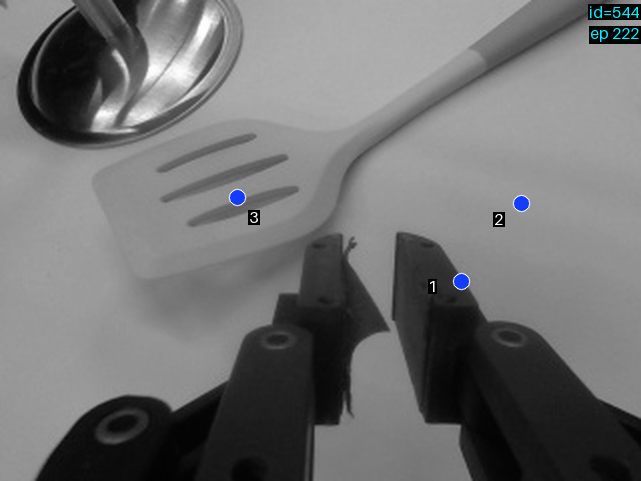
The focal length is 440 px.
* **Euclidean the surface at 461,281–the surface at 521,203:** 13.4 cm
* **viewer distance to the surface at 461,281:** 8.4 cm
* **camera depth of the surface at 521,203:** 19.8 cm
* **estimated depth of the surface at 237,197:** 18.8 cm
